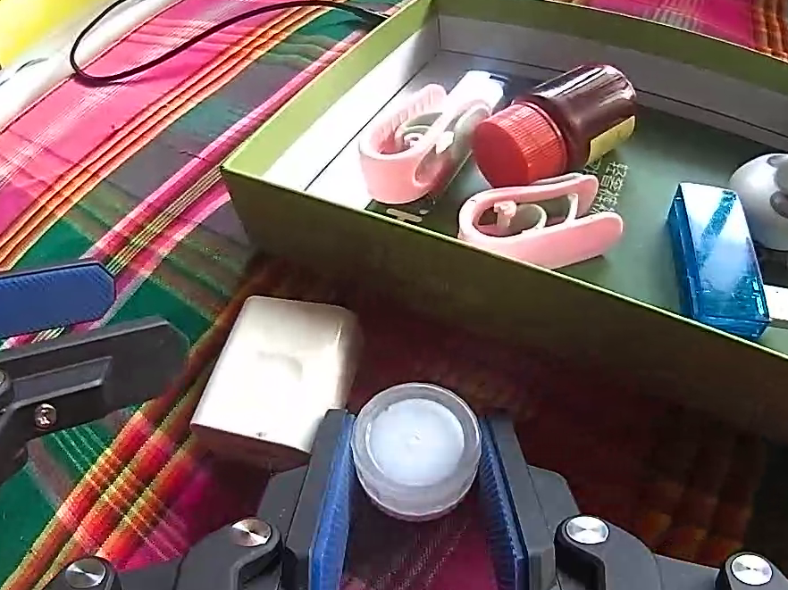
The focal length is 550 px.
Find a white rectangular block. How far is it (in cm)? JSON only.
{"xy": [280, 378], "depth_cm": 12.7}
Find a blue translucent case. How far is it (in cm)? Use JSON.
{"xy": [718, 261], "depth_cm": 13.6}
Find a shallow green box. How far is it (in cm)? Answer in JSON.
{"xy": [592, 305], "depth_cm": 11.5}
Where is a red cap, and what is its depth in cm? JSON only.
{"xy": [512, 145], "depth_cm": 15.7}
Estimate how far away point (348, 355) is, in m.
0.13
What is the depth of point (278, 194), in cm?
14.3
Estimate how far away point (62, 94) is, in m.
0.29
